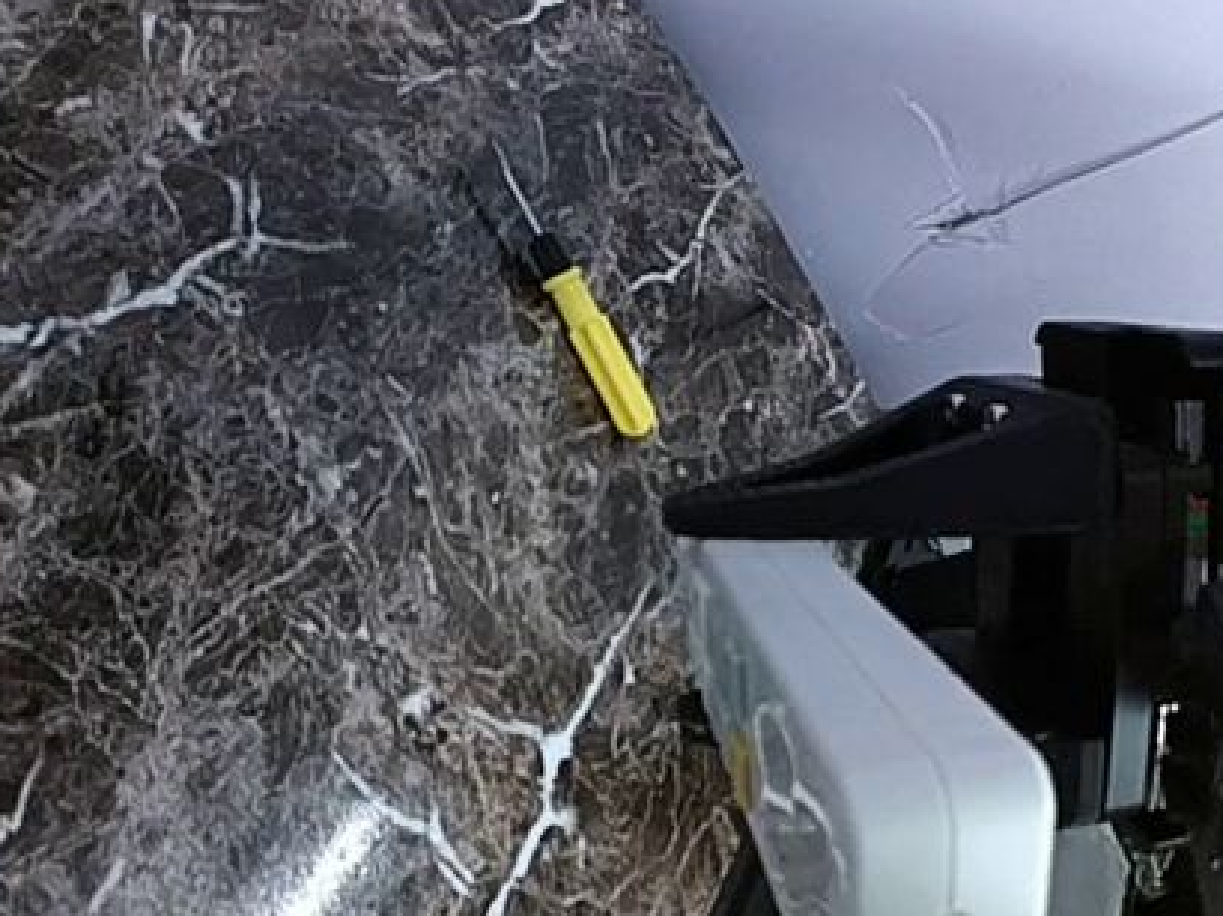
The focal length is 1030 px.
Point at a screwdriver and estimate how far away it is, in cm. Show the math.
Position in the image: (592, 335)
Opposite edges: (499, 162), (646, 435)
Span in pixels = sqrt((646 - 499)^2 + (435 - 162)^2) = 310 px
Real span ≈ 14.4 cm
Distance = focal length * real span / span in pixels = 1030 * 14.4 / 310 = 47.8 cm
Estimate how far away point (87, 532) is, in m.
0.259
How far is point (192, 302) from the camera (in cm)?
30.6
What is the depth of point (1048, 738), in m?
0.170
